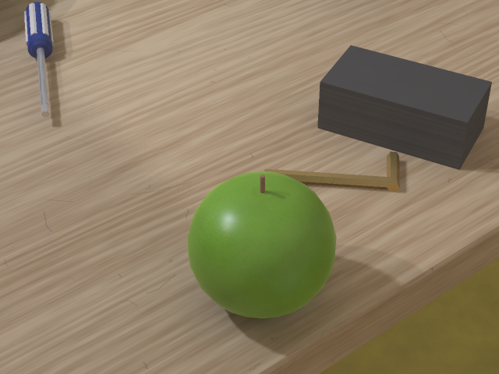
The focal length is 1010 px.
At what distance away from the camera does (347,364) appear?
140.2 cm

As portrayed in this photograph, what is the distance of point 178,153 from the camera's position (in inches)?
25.87

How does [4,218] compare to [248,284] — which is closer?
[248,284]

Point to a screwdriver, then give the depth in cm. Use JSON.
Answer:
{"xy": [40, 44], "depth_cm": 73.4}

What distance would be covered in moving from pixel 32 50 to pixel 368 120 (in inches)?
10.07

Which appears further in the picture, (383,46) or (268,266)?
(383,46)

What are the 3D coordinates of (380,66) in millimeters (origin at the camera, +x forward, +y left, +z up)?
(670, -87, 80)

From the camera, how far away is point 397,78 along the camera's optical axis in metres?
0.659

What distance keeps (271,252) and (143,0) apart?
0.380 m

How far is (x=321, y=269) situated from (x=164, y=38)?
317 mm

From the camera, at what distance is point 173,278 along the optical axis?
0.567 m

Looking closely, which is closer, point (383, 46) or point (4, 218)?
point (4, 218)

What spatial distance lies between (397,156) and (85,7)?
1.000 ft

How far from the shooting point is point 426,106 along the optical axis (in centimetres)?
63.4

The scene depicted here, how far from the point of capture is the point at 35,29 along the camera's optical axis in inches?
29.25

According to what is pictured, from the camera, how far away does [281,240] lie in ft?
1.634

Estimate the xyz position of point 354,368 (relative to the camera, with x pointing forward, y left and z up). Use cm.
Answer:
(139.5, -14.5, -25.2)

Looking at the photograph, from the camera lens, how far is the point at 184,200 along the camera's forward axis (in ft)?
2.035

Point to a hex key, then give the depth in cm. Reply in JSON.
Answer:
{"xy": [351, 179], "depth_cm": 62.6}
